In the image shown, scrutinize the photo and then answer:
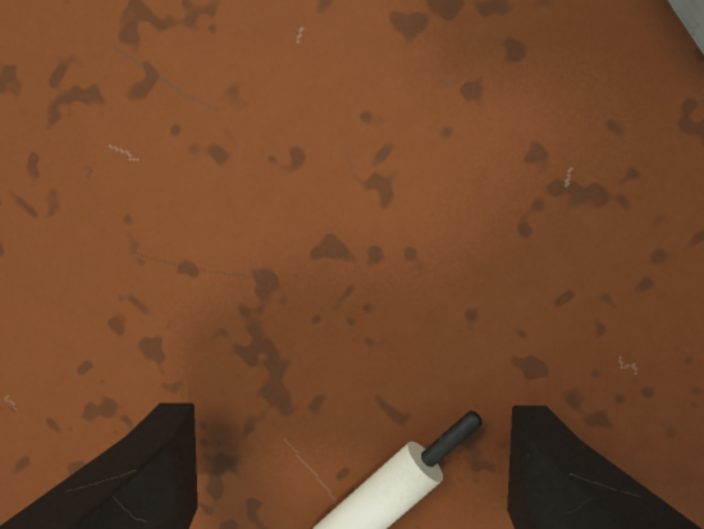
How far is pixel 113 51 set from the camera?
147 mm

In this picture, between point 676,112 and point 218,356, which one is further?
point 218,356

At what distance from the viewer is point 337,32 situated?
14.0 cm

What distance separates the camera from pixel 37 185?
155 mm

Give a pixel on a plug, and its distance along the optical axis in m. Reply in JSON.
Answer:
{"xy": [380, 501], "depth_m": 0.148}

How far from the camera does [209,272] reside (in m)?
0.153

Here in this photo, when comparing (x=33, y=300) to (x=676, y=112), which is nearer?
(x=676, y=112)

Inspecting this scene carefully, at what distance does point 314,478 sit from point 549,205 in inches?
2.88

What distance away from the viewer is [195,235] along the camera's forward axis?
15.2 centimetres

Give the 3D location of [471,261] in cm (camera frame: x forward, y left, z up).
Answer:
(14.5, -2.3, 0.0)

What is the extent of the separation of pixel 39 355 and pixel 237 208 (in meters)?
0.055

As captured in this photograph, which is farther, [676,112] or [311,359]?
[311,359]

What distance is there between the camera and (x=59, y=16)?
0.481ft

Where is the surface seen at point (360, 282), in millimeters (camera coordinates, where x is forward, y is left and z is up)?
(149, -2, -3)

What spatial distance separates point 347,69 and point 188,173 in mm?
37

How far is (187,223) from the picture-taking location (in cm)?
15.2

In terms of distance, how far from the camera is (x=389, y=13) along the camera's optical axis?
13.8 centimetres

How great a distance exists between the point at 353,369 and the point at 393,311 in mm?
15
